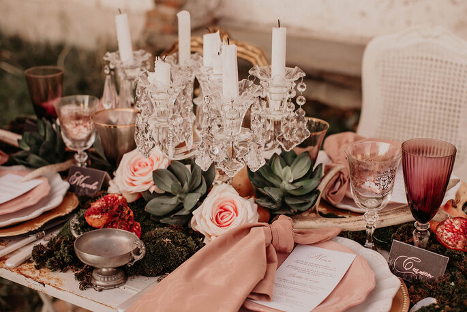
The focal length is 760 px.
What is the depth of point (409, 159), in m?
1.14
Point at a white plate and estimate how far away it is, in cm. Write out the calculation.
Location: (394, 196)
Opposite edges: (316, 162), (454, 196)
Span in the image = √((454 − 316)² + (196 − 162)²) = 142 px
Actual span ≈ 25.7 cm
Distance from the camera = focal length × actual span ÷ span in the image = 760 × 25.7 ÷ 142 = 137.5 cm
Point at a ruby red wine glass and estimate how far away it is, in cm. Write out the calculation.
Location: (426, 181)
Opposite edges: (419, 246), (430, 138)
Span in the image = √((430 − 419)² + (246 − 138)²) = 109 px
Actual span ≈ 16.5 cm
Distance from the camera = focal length × actual span ÷ span in the image = 760 × 16.5 ÷ 109 = 115.0 cm
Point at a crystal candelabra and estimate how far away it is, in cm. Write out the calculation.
Location: (219, 117)
Opposite edges: (138, 115), (305, 119)
Span in the image = √((305 − 138)² + (119 − 115)²) = 167 px
Actual span ≈ 26.8 cm
Distance from the camera = focal length × actual span ÷ span in the image = 760 × 26.8 ÷ 167 = 122.0 cm
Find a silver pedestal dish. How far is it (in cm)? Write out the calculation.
Location: (108, 254)
Opposite edges: (71, 233), (132, 264)
Span in the image = √((132 − 71)² + (264 − 233)²) = 68 px
Actual span ≈ 10.6 cm
Distance from the camera = focal length × actual span ÷ span in the image = 760 × 10.6 ÷ 68 = 118.5 cm
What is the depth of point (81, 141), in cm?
145.7
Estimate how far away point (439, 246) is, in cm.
121.9
